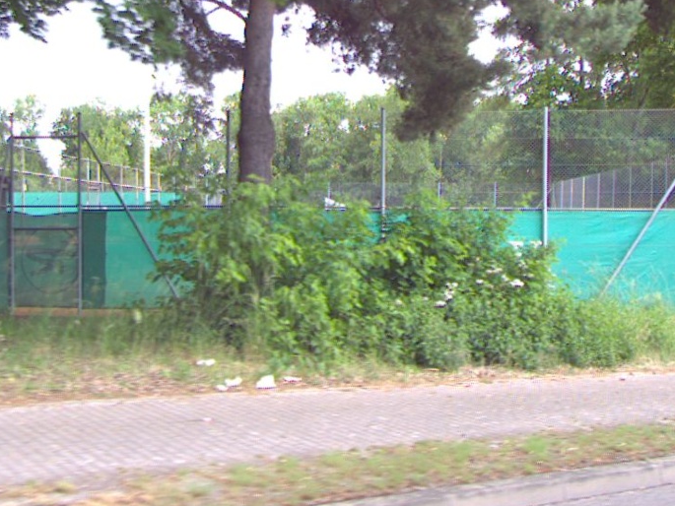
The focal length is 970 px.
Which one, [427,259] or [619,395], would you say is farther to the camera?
[427,259]

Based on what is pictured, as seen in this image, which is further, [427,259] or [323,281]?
[427,259]

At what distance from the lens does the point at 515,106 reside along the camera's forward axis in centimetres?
5443

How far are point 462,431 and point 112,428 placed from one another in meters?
2.66

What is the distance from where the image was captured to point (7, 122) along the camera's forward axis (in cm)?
1924

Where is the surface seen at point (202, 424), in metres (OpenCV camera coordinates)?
(-1.01, 1.23, 7.10)

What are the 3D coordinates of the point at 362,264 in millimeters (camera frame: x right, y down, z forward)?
(280, 136, 12240)

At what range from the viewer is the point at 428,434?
24.2 ft

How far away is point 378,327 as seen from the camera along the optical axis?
1138 centimetres

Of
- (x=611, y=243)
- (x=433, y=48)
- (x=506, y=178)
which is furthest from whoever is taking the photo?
(x=506, y=178)

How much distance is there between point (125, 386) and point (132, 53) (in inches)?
108

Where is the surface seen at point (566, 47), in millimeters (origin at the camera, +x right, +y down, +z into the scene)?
(2432, -2135, 10910)

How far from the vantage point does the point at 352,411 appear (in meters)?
7.96

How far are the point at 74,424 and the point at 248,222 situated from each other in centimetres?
431

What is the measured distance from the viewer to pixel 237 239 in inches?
445

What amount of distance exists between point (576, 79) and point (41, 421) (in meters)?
52.9

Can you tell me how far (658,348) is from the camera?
523 inches

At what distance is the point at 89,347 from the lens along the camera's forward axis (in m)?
10.2

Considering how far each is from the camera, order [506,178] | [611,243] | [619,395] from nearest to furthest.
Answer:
[619,395]
[611,243]
[506,178]

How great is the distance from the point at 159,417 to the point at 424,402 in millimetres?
2550

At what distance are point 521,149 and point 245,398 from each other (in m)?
55.3

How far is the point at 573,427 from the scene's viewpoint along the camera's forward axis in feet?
25.5
